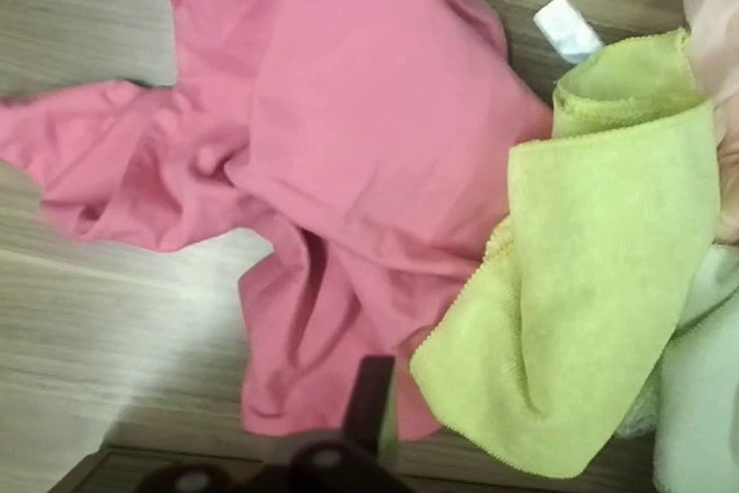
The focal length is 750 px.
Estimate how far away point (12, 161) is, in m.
0.356
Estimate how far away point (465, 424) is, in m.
0.360
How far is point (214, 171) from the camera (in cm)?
32.7
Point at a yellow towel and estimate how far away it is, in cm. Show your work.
Pixel: (539, 354)
Opposite edges: (492, 454), (686, 42)
Span in pixels = √((686 - 492)² + (454 - 42)²) = 455 px
True span ≈ 21.2 cm
Depth = focal length · true span / span in pixels = 750 · 21.2 / 455 = 34.9 cm
